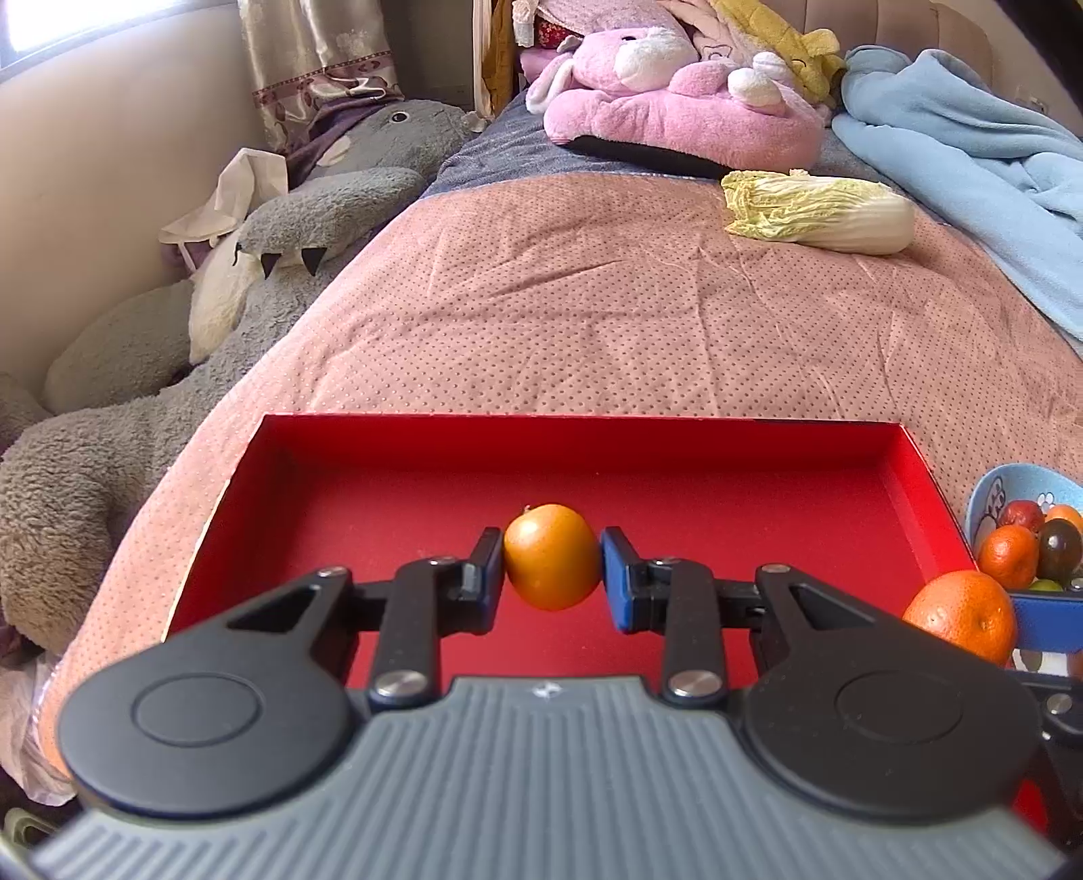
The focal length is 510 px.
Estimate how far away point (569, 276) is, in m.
0.370
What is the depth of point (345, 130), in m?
1.046
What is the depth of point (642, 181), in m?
0.511
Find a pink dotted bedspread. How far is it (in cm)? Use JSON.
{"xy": [610, 325], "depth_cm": 33.7}
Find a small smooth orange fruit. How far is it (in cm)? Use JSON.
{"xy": [552, 557], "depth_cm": 13.7}
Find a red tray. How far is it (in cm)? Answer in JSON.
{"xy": [677, 434], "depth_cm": 22.8}
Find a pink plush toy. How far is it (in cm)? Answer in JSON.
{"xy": [677, 116], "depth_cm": 49.5}
